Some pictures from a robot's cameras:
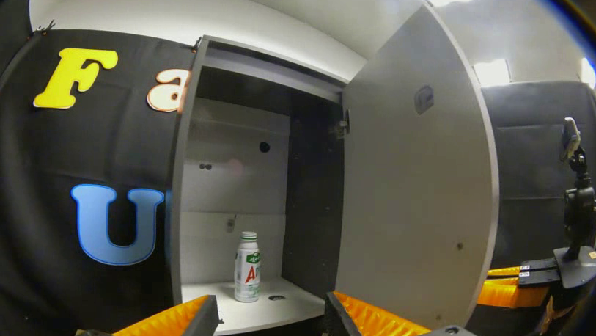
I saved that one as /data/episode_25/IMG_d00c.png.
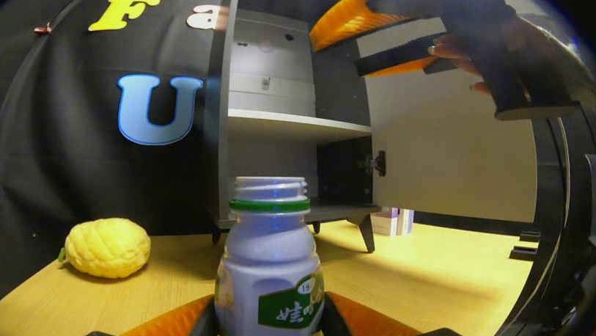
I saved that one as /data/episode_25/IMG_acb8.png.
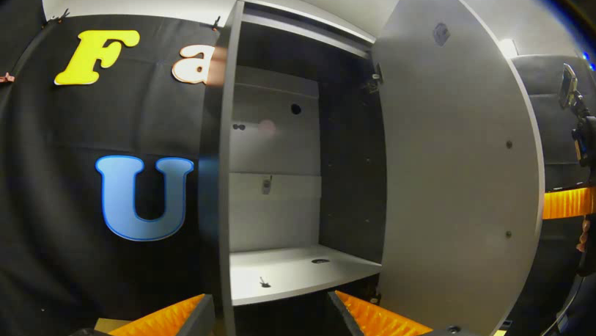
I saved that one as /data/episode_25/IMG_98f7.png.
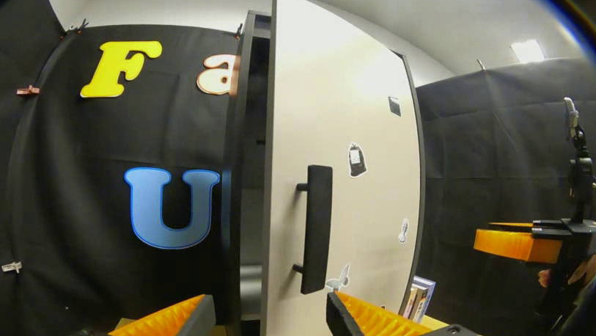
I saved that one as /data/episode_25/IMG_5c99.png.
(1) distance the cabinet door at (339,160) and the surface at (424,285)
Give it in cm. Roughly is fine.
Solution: 59
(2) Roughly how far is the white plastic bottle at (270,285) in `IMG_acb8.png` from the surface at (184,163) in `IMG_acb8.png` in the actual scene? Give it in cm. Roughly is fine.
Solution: 70
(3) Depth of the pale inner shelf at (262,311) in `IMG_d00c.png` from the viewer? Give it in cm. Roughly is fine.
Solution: 45
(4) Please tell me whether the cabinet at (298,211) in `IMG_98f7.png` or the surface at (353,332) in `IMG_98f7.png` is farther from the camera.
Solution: cabinet at (298,211) in `IMG_98f7.png`
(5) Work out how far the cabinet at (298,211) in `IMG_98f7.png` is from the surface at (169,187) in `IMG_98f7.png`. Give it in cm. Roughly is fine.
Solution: 40
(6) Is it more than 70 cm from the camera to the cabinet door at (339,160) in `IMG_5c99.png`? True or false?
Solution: False
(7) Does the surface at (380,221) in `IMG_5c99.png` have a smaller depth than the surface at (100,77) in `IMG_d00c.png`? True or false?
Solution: True
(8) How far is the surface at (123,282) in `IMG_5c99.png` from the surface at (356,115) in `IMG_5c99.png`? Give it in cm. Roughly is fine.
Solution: 85
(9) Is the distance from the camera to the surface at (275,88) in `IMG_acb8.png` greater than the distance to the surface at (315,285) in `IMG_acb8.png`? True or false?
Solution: True
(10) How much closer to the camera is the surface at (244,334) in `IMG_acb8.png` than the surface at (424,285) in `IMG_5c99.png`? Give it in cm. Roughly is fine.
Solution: 48
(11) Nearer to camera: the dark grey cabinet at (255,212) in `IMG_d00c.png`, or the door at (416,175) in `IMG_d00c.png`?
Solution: door
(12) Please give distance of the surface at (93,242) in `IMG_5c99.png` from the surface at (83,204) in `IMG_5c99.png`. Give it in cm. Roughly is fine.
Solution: 15
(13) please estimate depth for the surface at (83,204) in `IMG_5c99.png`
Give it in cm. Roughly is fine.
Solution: 50
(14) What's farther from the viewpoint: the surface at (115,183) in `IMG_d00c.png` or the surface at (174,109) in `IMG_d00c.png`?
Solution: surface at (174,109) in `IMG_d00c.png`
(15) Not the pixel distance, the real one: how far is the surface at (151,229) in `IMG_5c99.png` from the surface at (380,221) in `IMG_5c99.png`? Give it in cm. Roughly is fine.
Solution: 66
